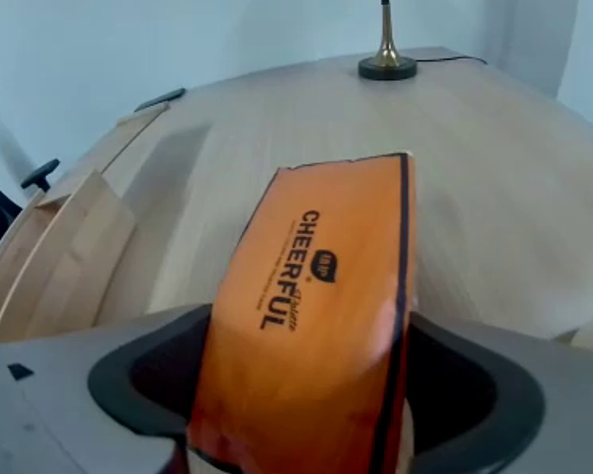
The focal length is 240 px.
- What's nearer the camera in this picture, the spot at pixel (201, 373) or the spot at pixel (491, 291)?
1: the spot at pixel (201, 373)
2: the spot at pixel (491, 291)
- 1
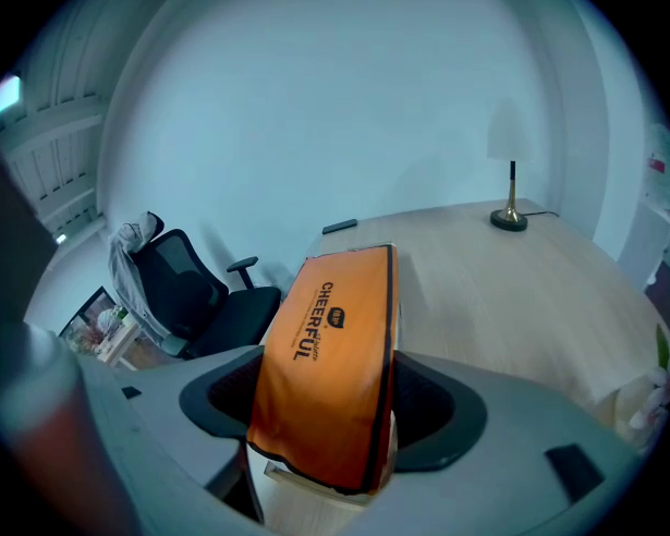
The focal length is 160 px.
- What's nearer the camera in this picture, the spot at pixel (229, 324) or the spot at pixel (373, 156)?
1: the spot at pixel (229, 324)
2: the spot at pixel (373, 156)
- 2
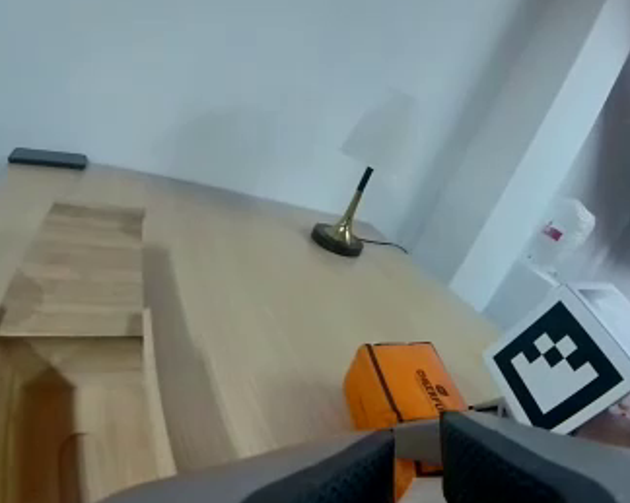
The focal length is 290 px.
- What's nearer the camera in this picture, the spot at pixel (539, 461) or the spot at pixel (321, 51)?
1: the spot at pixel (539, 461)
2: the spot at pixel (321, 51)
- 1
